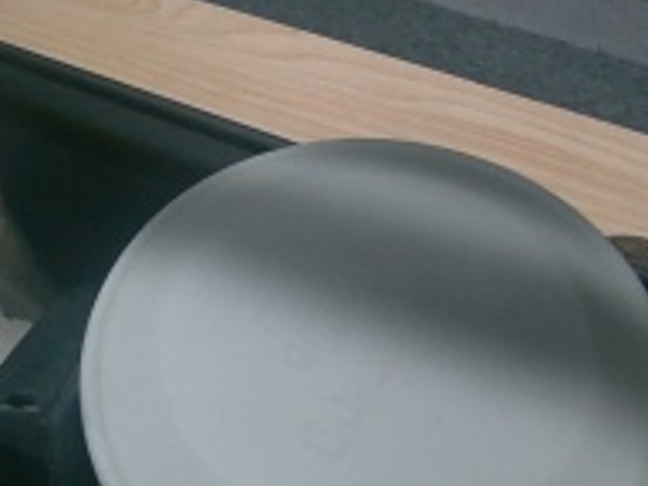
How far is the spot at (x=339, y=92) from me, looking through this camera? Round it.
Looks like 14 in.
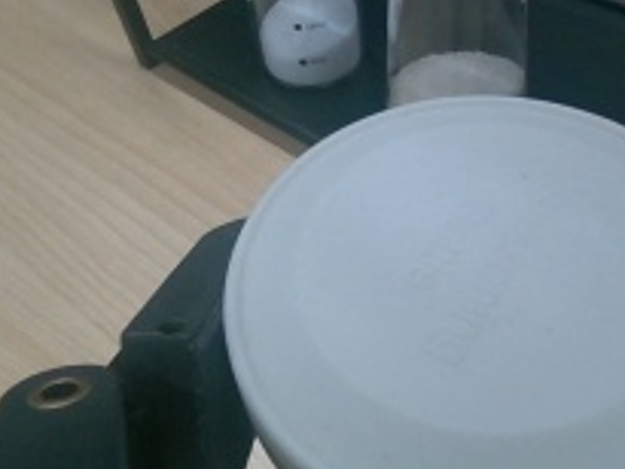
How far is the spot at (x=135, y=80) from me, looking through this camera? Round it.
Looks like 17 in.
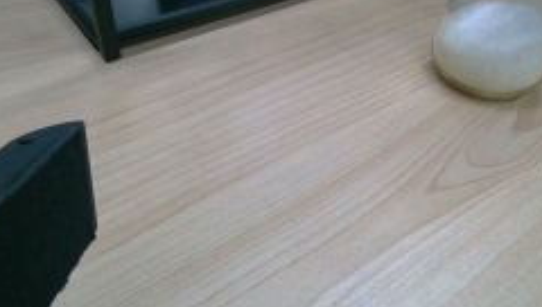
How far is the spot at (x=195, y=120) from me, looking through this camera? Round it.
Looks like 10 in.
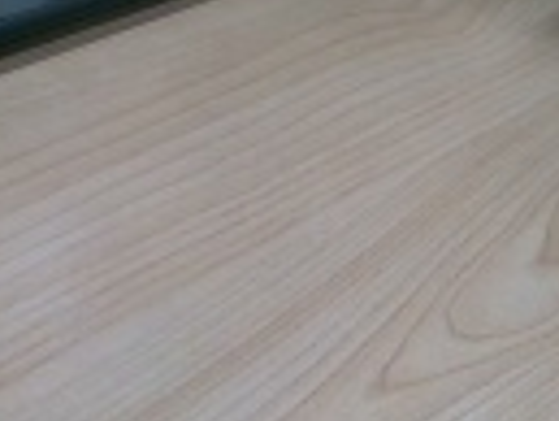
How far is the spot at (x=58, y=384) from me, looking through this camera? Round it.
Looks like 9 in.
